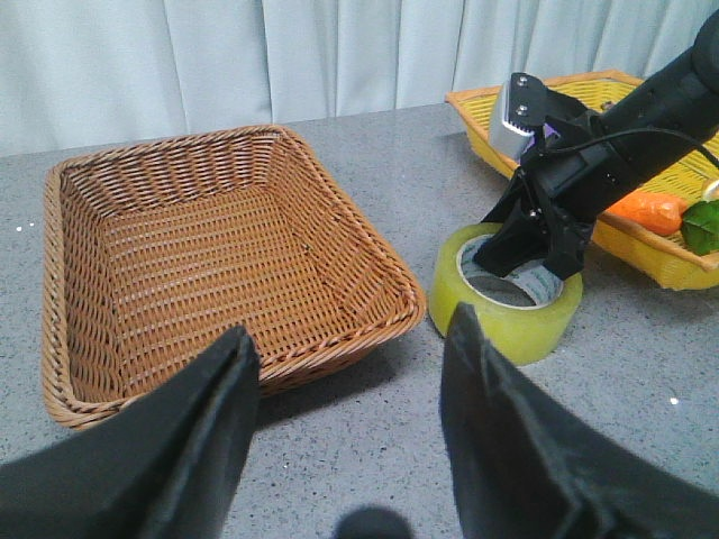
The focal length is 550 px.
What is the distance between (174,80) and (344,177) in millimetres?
251

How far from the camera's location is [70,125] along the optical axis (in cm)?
69.1

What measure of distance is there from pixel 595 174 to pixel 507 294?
142 mm

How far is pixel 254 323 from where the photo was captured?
43.5 cm

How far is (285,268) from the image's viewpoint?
0.49m

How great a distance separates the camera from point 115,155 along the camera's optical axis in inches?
21.58

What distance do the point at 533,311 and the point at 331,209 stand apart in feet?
0.63

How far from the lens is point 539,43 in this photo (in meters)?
0.85

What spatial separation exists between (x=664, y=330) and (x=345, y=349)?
27.7 cm

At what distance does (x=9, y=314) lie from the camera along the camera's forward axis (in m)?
0.46

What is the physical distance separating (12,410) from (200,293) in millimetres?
152

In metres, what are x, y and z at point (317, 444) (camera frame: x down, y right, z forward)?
(0.131, -0.028, 0.362)

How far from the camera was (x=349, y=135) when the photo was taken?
0.75 meters

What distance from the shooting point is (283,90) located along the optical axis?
2.454 feet

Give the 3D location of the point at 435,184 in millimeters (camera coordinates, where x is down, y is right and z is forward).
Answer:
(-70, 88, 645)

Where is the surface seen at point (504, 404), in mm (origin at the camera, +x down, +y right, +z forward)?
(25, 23, 87)

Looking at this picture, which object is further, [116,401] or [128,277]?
[128,277]

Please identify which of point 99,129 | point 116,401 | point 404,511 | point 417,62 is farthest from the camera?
point 417,62

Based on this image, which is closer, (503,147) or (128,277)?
(503,147)

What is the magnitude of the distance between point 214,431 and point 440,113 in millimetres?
776

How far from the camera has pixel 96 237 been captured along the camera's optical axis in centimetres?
51.4

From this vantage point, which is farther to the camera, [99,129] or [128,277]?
[99,129]

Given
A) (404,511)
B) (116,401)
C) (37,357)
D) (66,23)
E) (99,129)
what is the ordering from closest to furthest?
(116,401) < (404,511) < (37,357) < (66,23) < (99,129)
